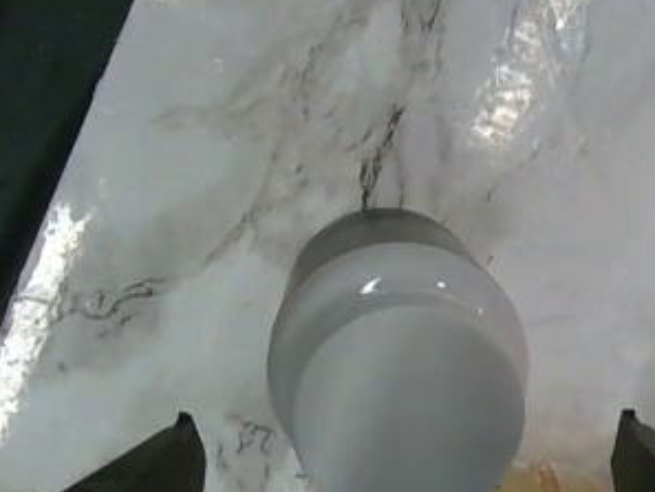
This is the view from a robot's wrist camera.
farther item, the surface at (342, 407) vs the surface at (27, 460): The surface at (27, 460).
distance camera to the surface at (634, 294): 22.3cm.
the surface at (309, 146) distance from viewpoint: 22.0cm.
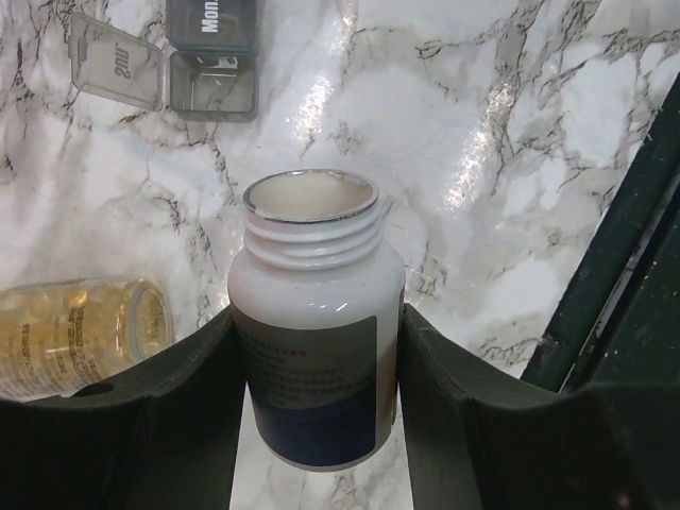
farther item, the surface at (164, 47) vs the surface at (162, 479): The surface at (164, 47).
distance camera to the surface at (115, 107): 20.5cm.
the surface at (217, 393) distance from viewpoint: 10.5cm.
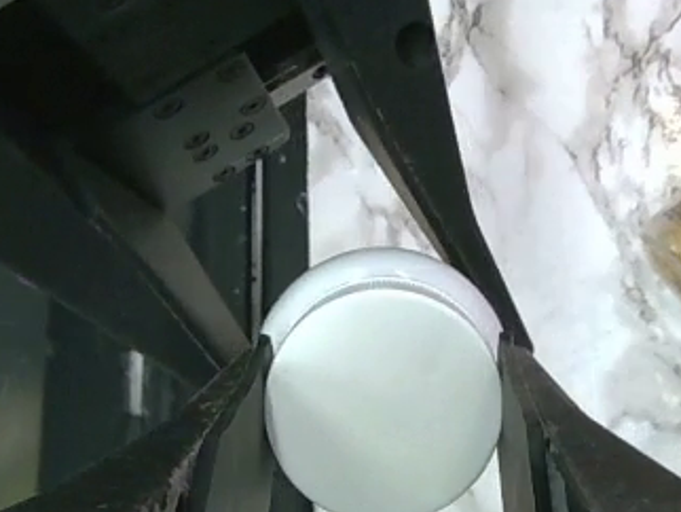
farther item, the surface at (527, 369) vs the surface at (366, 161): The surface at (366, 161).
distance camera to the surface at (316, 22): 16.0cm.
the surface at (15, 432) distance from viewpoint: 48.4cm.
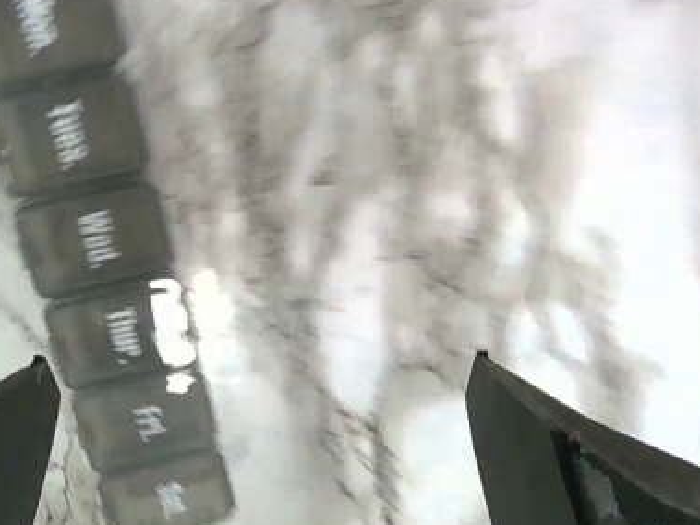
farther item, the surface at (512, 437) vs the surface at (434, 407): The surface at (434, 407).
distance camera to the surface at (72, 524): 23.8cm.
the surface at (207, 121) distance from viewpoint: 21.4cm.
